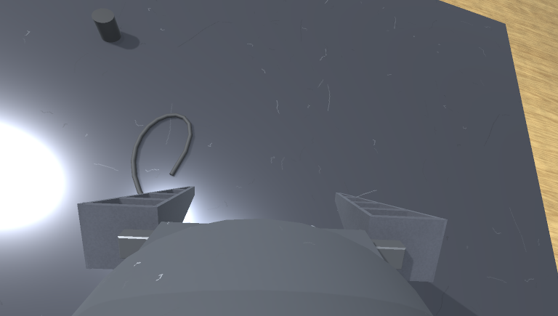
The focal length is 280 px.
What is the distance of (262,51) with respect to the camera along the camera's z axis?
0.900 ft

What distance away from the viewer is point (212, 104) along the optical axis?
23.8 centimetres

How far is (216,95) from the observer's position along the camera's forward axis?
0.796ft

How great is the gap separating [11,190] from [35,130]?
45mm

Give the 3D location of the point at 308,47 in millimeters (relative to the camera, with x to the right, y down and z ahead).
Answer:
(30, -113, 290)

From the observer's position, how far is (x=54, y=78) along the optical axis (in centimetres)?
21.7

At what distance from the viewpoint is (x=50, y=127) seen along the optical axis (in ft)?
0.66

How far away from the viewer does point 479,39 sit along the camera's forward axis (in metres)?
0.36

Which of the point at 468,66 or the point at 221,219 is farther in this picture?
the point at 468,66

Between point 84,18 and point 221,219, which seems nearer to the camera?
point 221,219

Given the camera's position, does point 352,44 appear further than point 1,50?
Yes

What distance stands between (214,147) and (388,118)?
166 mm

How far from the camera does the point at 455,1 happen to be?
1.55 meters

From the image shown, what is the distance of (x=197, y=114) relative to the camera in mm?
231

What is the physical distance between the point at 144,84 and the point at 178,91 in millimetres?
27

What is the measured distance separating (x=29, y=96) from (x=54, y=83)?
19 mm

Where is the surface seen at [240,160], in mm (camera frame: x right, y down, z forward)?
(-31, 3, 222)
